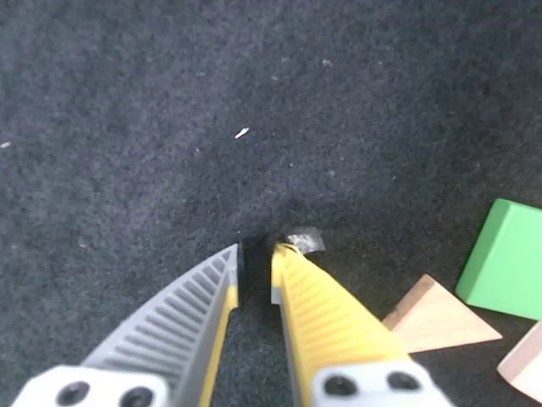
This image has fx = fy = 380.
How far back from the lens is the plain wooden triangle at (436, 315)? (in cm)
approx. 13 centimeters
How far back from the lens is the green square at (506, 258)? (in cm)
approx. 12 centimeters
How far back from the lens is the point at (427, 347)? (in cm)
approx. 13 centimeters
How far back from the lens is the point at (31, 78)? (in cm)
approx. 11 centimeters
